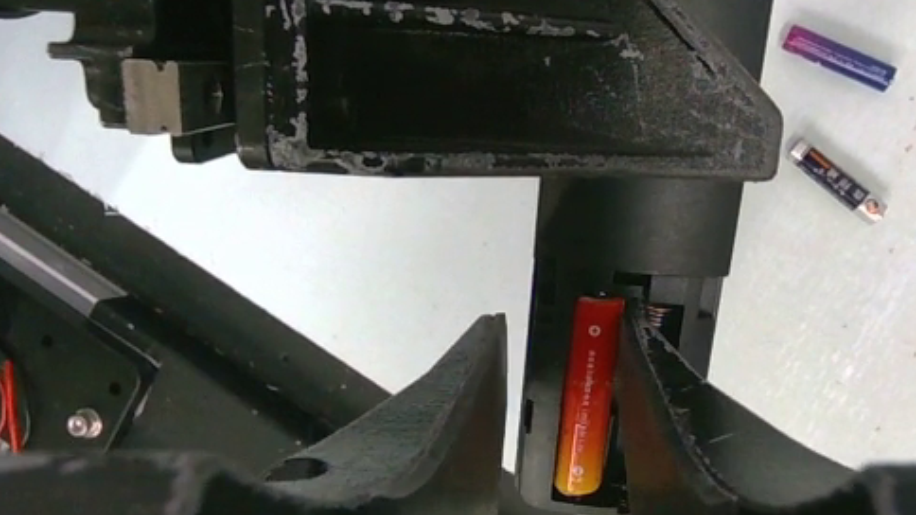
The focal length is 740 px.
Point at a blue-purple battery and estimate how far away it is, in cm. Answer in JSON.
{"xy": [841, 57], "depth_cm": 28.1}
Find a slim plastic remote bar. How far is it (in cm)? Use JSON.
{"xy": [644, 235], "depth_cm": 13.8}
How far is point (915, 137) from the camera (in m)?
0.288
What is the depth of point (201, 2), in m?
0.104
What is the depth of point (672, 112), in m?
0.126
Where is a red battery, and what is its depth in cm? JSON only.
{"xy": [591, 396], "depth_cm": 14.8}
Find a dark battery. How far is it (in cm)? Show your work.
Position in the image: (835, 178)
Endpoints: (791, 145), (881, 217)
Apparent size = sqrt((881 - 791)^2 + (217 - 145)^2) = 115 px
Real size ≈ 4.4 cm
Depth = focal length * real size / apparent size = 740 * 4.4 / 115 = 28.3 cm
